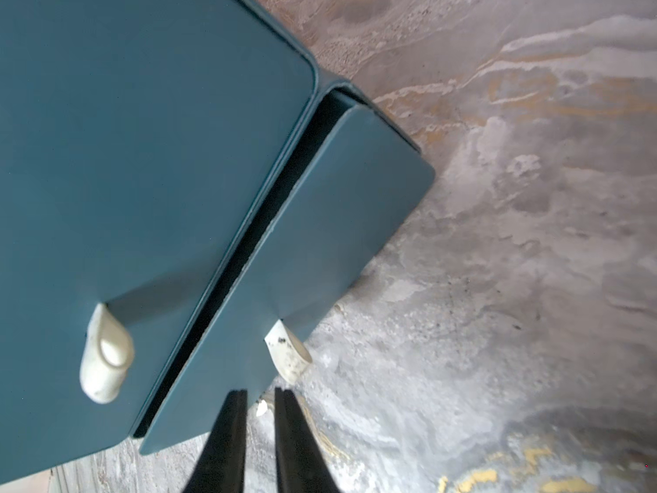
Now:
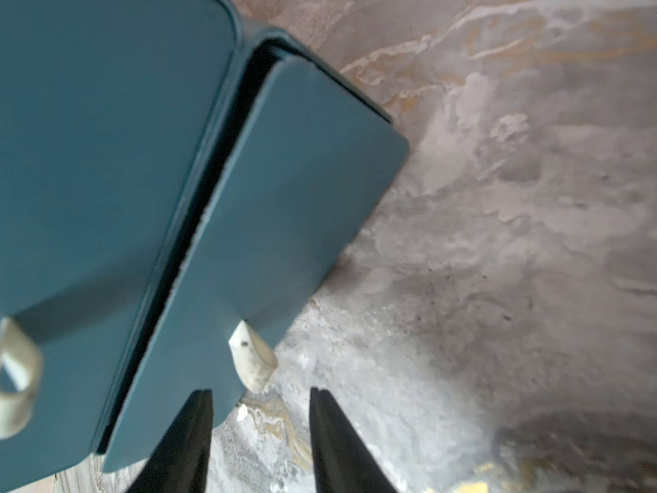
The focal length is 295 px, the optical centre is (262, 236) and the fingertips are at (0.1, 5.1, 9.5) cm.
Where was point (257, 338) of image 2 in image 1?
[292, 336]
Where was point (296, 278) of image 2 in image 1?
[328, 284]
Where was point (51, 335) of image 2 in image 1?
[133, 320]
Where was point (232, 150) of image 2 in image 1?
[301, 175]
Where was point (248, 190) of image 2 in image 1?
[306, 208]
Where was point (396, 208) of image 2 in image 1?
[420, 228]
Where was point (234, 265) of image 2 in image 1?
[282, 270]
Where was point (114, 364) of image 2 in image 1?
[165, 352]
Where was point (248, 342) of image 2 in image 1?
[286, 339]
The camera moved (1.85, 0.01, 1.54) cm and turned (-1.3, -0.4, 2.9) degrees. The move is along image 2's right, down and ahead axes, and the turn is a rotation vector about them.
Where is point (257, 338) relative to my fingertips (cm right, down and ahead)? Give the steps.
Same point in image 1: (292, 336)
Lens distortion: small
With the camera's turn undone = (292, 336) rotated by (1.3, 0.4, -2.9) degrees = (299, 327)
Disparity in x = 299 - 257 = 42 px
Pixels from centre = 299 - 262 = 37 px
Depth = (focal length * move right - pixels from centre * move ahead) / disparity = (295 * 1.85 - 37 * 1.54) / 42 = (545.75 - 56.98) / 42 = 488.77 / 42 = 11.6 cm
Right of the camera ~ -0.2 cm
Down from the camera ~ 3.7 cm
From the fingertips = (right, down, depth) - fingertips = (-0.2, 3.7, 11.6) - (0.1, 5.1, 9.5) = (-0.3, -1.4, 2.1) cm
Would closing now pinch that exact spot? no
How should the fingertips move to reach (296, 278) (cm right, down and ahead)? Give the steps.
Same point in image 1: (328, 284)
Lens distortion: small
With the camera's turn undone = (328, 284) rotated by (1.3, 0.4, -2.9) degrees = (332, 274)
Disparity in x = 332 - 296 = 36 px
Pixels from centre = 332 - 262 = 70 px
Depth = (focal length * move right - pixels from centre * move ahead) / disparity = (295 * 1.85 - 70 * 1.54) / 36 = (545.75 - 107.8) / 36 = 437.95 / 36 = 12.2 cm
Right of the camera = (x - centre x) * depth / focal length = (296 - 262) * 12.2 / 295 = 1.4 cm
Down from the camera = (y - centre y) * depth / focal length = (278 - 236) * 12.2 / 295 = 1.7 cm
From the fingertips = (right, down, depth) - fingertips = (1.4, 1.7, 12.2) - (0.1, 5.1, 9.5) = (1.3, -3.4, 2.7) cm
Would closing now pinch that exact spot? no
